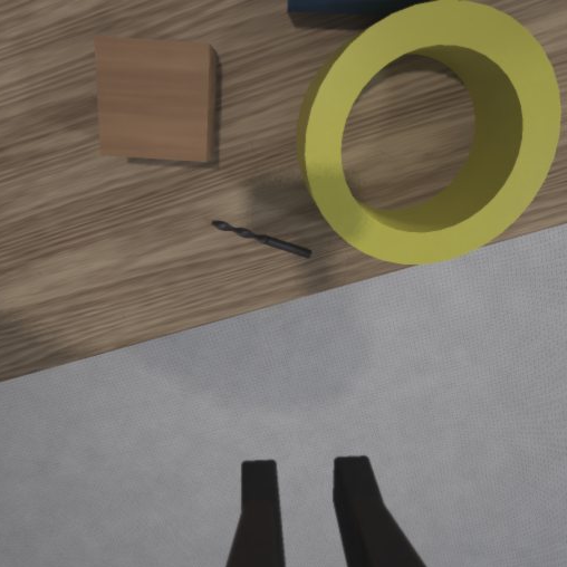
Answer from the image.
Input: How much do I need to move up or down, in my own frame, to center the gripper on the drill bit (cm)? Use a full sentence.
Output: In the eye-in-hand camera, the up/down gap between the gripper's aim and the drill bit is 0.5 centimetres up.
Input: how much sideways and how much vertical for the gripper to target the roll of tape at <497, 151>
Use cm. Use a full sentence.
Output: For a straight-on approach to the roll of tape, shift the end effector 10.4 centimetres to the right and 5.4 centimetres up.
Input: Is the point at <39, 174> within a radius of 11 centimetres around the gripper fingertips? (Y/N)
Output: N
